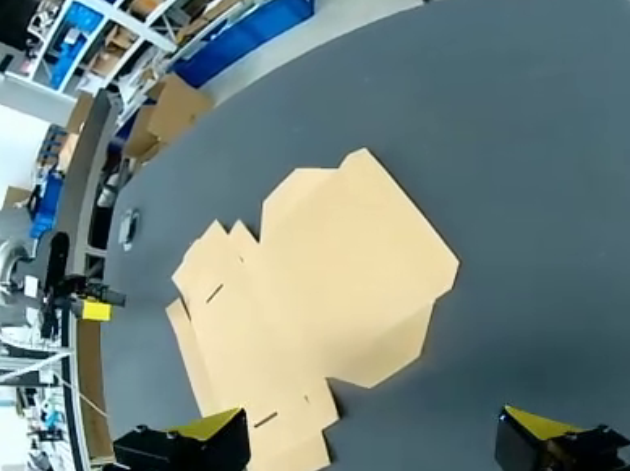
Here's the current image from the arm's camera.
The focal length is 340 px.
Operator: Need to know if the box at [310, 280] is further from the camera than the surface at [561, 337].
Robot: yes
